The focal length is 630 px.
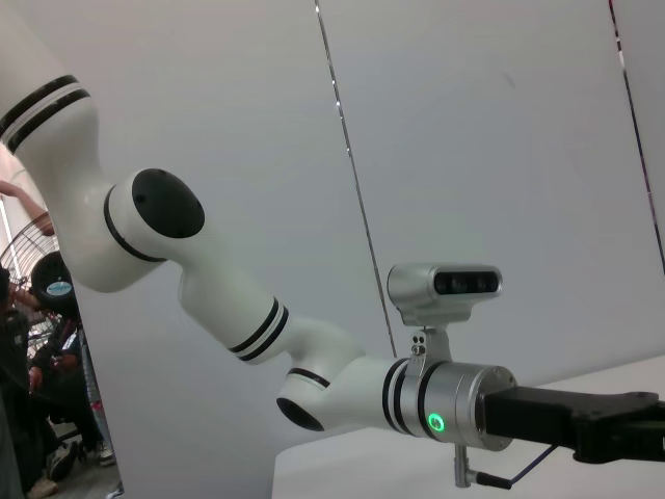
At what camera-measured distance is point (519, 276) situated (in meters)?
0.903

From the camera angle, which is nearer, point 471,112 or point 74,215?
point 74,215

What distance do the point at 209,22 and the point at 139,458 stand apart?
618 mm

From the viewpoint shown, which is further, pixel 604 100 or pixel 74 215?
pixel 604 100

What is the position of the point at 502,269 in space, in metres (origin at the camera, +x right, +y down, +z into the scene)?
(0.233, 0.027, 0.901)

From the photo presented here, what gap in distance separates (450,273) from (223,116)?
1.554ft

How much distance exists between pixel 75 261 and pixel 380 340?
0.494m

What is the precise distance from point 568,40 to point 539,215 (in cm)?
24.3

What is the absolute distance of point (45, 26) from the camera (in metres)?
0.850

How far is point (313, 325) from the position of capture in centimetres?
59.7

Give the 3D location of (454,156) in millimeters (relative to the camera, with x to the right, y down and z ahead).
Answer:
(161, -133, 883)

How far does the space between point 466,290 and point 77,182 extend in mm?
328

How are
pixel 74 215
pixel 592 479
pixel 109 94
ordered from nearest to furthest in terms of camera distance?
1. pixel 74 215
2. pixel 592 479
3. pixel 109 94

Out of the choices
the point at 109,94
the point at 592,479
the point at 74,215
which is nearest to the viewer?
the point at 74,215

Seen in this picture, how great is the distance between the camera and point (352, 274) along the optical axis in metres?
0.898

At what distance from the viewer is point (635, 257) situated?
35.62 inches

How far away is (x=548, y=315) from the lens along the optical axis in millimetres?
910

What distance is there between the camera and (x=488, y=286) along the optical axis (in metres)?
0.545

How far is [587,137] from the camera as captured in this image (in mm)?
886

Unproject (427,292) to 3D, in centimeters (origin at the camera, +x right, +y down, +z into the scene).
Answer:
(7.2, 3.4, 51.5)

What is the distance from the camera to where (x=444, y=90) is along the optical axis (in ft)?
2.868

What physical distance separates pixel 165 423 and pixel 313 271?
0.302 meters

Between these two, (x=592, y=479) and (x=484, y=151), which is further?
(x=484, y=151)
